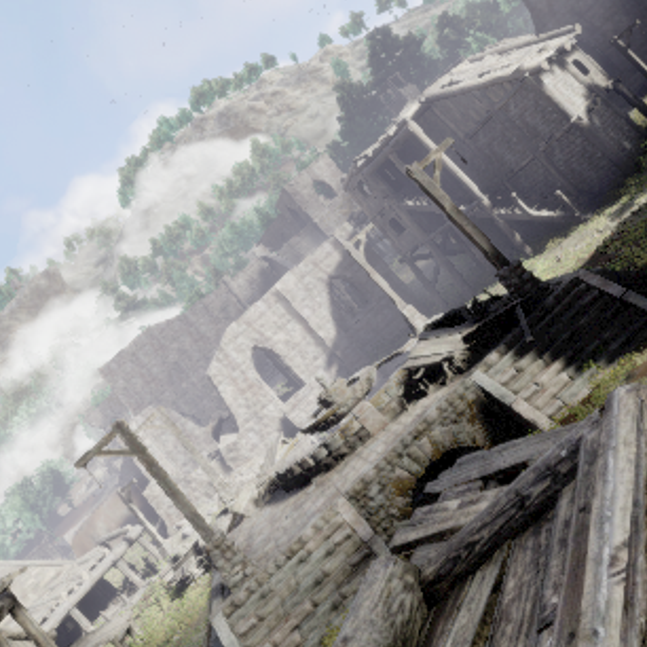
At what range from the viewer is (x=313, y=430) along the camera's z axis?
2127cm

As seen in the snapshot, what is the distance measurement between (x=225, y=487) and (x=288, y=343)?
17.3 meters

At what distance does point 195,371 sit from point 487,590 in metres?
58.5

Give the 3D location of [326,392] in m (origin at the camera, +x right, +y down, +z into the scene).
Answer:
(-0.04, 2.04, 21.74)

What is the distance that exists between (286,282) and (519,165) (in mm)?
15512

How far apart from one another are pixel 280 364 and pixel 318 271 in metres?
6.36

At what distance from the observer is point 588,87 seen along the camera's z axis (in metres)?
32.5

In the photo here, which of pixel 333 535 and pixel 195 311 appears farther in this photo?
pixel 195 311

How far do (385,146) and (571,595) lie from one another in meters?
34.7

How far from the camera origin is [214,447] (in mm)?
51249

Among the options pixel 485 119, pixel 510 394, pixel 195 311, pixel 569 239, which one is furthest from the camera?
pixel 195 311

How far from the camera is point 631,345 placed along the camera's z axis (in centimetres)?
1591

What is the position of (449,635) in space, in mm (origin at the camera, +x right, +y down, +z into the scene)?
(701, 1805, 4322)

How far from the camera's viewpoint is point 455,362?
707 inches

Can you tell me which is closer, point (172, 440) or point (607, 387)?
point (607, 387)

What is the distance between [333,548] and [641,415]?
1249cm

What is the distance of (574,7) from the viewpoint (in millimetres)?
41784

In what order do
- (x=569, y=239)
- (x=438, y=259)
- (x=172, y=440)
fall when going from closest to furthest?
(x=569, y=239), (x=438, y=259), (x=172, y=440)

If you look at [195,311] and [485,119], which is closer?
[485,119]

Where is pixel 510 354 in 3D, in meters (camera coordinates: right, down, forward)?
(4.28, 0.61, 16.79)

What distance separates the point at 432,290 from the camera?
4004 centimetres

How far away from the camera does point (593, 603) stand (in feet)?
9.43

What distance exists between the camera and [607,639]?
266 centimetres
